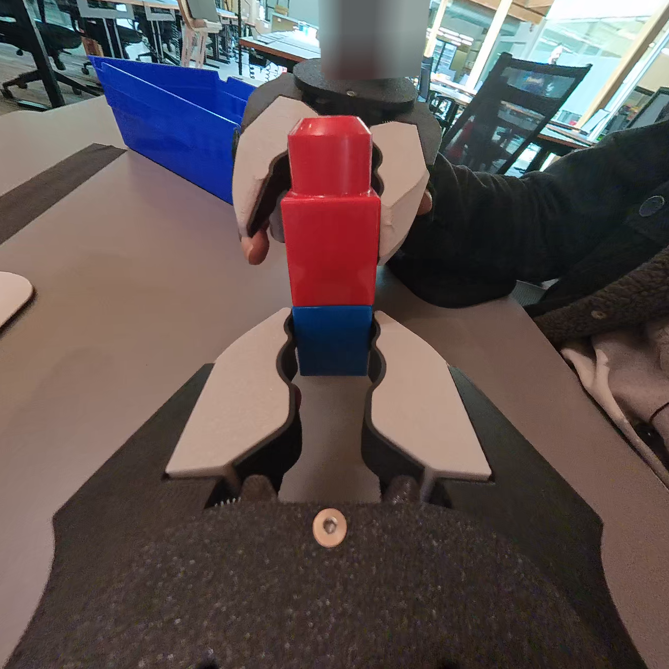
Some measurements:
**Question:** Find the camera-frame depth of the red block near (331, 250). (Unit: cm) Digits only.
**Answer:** 9.4

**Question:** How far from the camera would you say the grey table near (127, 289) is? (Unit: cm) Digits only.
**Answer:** 24.6

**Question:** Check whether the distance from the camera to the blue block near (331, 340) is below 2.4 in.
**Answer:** No

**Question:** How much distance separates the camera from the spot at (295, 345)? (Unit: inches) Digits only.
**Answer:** 4.7

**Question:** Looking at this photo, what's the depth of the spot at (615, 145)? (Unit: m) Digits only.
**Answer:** 0.284

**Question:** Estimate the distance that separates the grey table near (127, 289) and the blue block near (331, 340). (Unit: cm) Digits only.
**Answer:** 22.5

